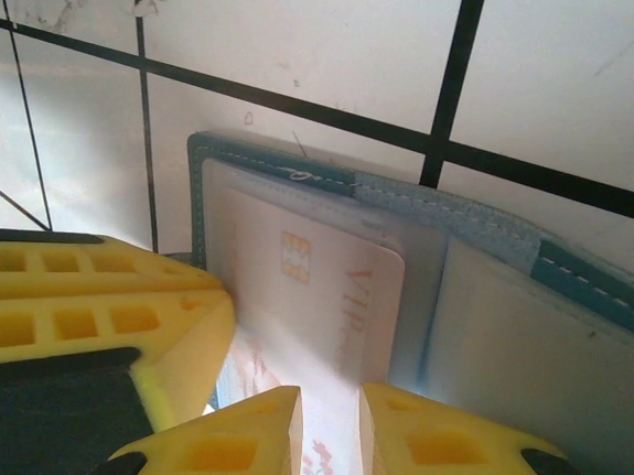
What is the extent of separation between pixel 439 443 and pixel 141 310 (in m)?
0.07

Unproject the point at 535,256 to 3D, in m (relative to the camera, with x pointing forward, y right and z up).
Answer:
(0.073, 0.037, -0.003)

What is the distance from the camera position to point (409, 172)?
88mm

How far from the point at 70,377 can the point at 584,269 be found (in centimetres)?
8.9

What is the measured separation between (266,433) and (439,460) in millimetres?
29

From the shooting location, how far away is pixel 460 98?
3.06 inches

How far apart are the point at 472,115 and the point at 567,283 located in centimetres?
3.3

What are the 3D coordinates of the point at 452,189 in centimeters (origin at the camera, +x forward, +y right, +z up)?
(8.4, 2.6, 0.9)

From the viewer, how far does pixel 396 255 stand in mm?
89

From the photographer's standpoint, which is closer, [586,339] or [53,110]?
[586,339]

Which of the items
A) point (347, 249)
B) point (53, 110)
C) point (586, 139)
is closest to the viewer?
point (586, 139)

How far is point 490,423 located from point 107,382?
6.8cm

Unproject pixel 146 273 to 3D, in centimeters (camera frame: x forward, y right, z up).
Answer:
(11.2, -4.4, -0.9)

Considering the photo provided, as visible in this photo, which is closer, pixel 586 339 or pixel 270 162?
pixel 586 339

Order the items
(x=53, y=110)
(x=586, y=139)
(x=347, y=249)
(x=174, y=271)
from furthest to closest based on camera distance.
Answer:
1. (x=53, y=110)
2. (x=174, y=271)
3. (x=347, y=249)
4. (x=586, y=139)

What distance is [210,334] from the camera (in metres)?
0.11

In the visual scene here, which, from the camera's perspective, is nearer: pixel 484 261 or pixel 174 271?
pixel 484 261

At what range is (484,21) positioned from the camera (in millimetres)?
71

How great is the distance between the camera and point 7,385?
7.0 cm

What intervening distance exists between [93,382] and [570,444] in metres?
0.09

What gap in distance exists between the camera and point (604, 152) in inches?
2.60

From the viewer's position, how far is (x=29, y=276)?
9.8cm

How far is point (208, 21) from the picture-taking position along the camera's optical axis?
11.2 centimetres
